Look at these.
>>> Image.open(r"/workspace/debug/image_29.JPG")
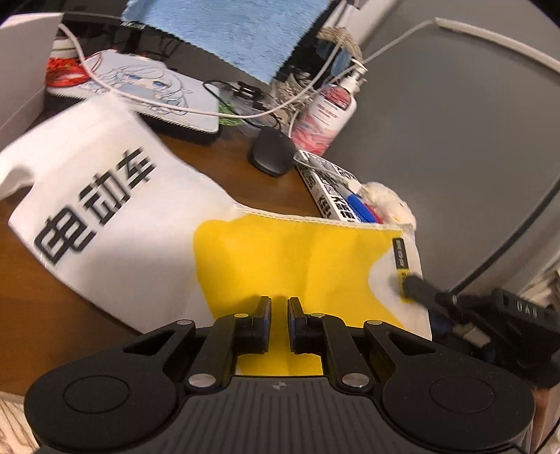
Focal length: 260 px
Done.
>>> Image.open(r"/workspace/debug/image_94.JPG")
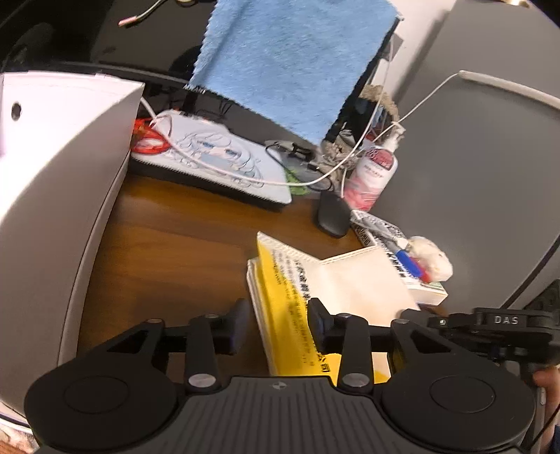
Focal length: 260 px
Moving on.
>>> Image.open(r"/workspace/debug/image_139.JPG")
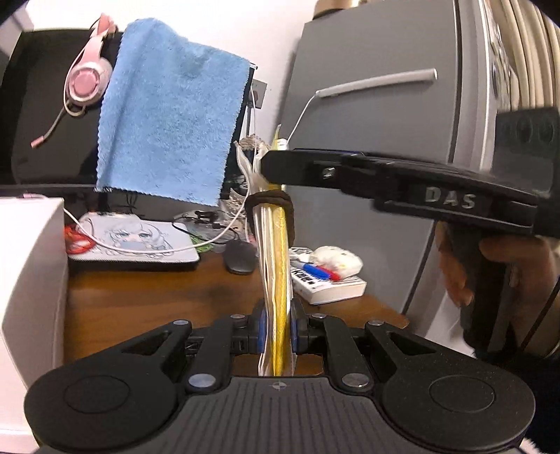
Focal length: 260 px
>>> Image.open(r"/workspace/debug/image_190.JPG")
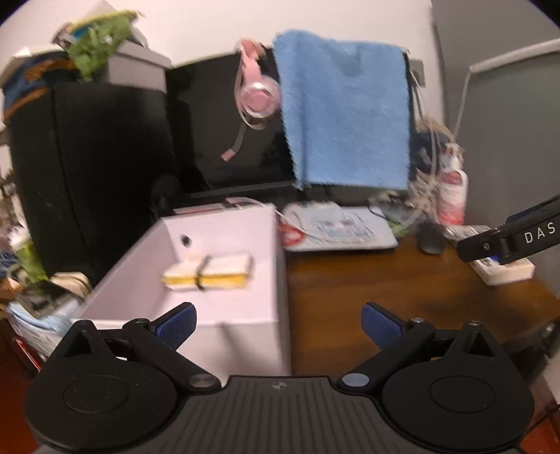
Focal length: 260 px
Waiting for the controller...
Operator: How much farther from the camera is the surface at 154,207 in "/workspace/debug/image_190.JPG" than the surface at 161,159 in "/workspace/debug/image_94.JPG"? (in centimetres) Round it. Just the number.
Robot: 21
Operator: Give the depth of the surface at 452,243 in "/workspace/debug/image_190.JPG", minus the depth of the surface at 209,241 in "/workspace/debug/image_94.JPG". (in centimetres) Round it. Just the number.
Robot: 21
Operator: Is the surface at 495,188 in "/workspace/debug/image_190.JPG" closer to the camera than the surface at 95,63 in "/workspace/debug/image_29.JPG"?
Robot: No
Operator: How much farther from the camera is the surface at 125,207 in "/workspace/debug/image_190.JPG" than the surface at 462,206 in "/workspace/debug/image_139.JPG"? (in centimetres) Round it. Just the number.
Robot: 35
